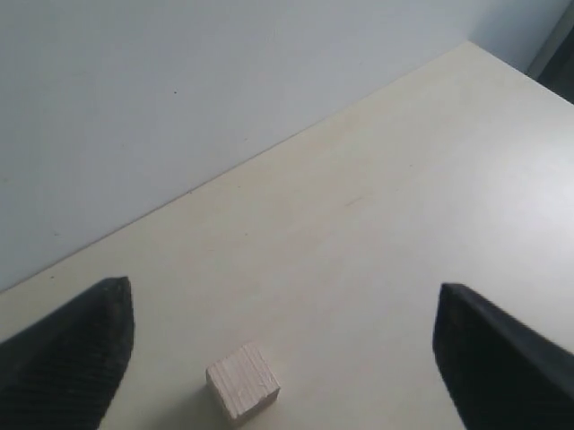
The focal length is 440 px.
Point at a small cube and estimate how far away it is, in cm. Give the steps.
Location: (243, 382)
Edges: (226, 357), (259, 410)
Span in the image = √((259 - 226)² + (410 - 357)²) = 62 px
Physical span ≈ 5.5 cm
Distance = focal length × physical span / span in the image = 440 × 5.5 / 62 = 39.0 cm
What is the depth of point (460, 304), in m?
0.106
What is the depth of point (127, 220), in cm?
52.3
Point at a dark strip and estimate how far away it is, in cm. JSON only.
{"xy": [560, 55], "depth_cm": 121.5}
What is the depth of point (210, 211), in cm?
54.8
